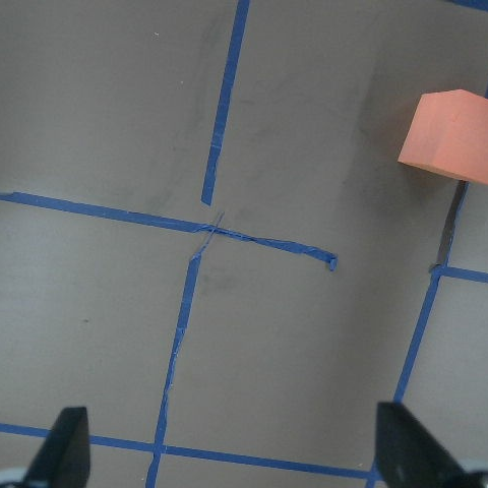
left-right and up-down from the gripper's centerline to the orange block ... Right by 200 mm, then up by 125 mm.
gripper advance to level with the orange block ... 231 mm.
